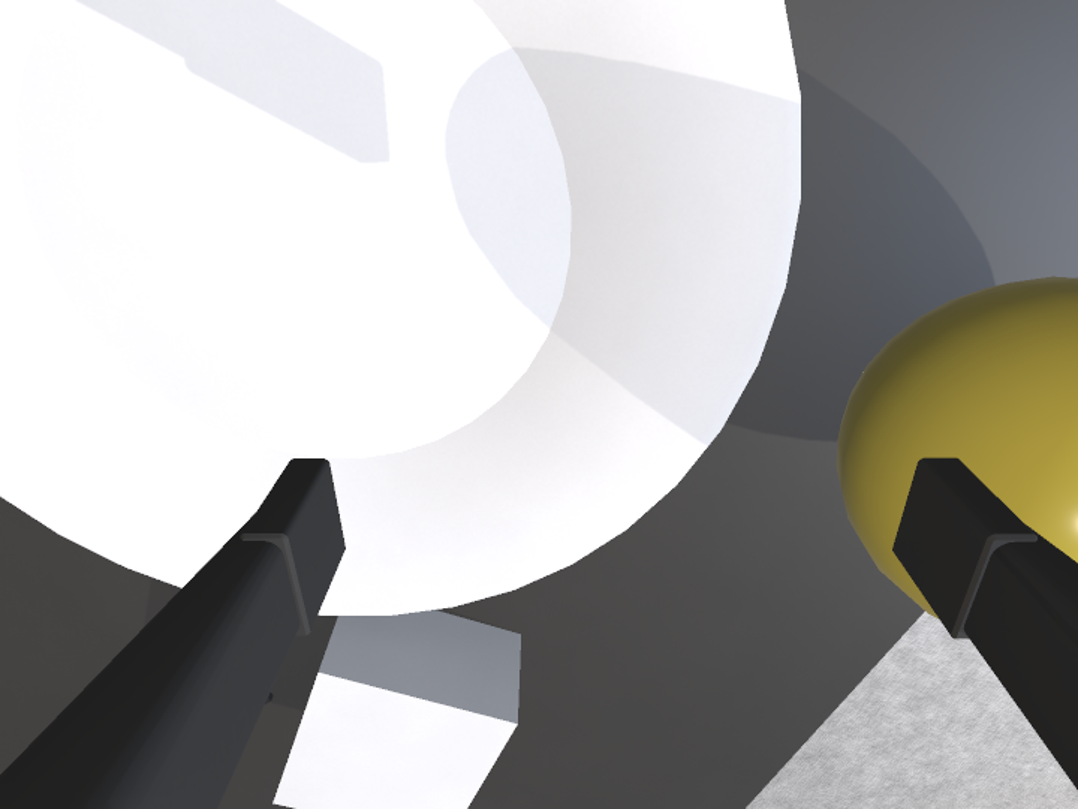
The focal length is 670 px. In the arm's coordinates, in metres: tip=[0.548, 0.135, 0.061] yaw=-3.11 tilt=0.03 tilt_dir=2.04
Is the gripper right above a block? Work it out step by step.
Block: pixel (404, 713)
Where the gripper would land: (595, 358)
Gap right in the picture ~ -0.052 m
Gap up in the picture ~ -0.095 m
Picture right, in the arm's axes = (cos(yaw), sin(yaw)) = (cos(-3.11), sin(-3.11)) = (-1.000, -0.032)
Picture up, in the arm's axes = (-sin(yaw), cos(yaw)) = (0.032, -1.000)
Move = gap right * picture right + gap up * picture up = -0.052 * (-1.000, -0.032) + (-0.095) * (0.032, -1.000) = (0.049, 0.097) m
Target = tip + move = (0.548, 0.135) + (0.049, 0.097) = (0.597, 0.232) m
Length of the move = sqrt(0.049**2 + 0.097**2) = 0.109 m
Lined up (within 0.02 m)? 0.109 >= 0.02, so no
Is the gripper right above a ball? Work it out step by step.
Ball: pixel (970, 408)
Where the gripper would land: (595, 358)
Gap right in the picture ~ 0.060 m
Gap up in the picture ~ 0.009 m, after correcting for the viewing angle (in raw pixels, the point is below the landing spot)
Picture right, in the arm's axes = (cos(yaw), sin(yaw)) = (cos(-3.11), sin(-3.11)) = (-1.000, -0.032)
Picture up, in the arm's axes = (-sin(yaw), cos(yaw)) = (0.032, -1.000)
Move = gap right * picture right + gap up * picture up = 0.060 * (-1.000, -0.032) + 0.009 * (0.032, -1.000) = (-0.060, -0.011) m
Target = tip + move = (0.548, 0.135) + (-0.060, -0.011) = (0.488, 0.124) m
Length of the move = sqrt((-0.060)**2 + (-0.011)**2) = 0.061 m
Lined up (within 0.02 m)? 0.061 >= 0.02, so no
